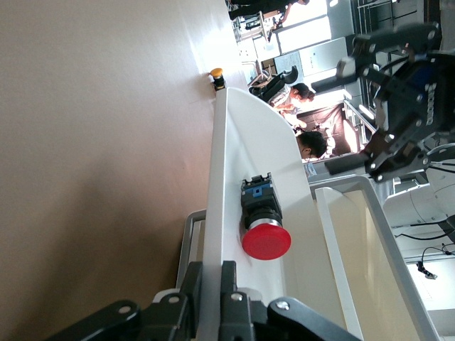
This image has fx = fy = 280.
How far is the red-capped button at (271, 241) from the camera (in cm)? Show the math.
Real span ≈ 3.9 cm
Edge pixels: (242, 241), (291, 241)
Span in the image = 291 - 242 = 49 px
Depth = focal length · real span / span in the image = 280 · 3.9 / 49 = 22.3 cm
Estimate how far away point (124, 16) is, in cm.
41.0
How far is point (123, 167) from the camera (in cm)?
33.4
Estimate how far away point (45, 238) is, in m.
0.22
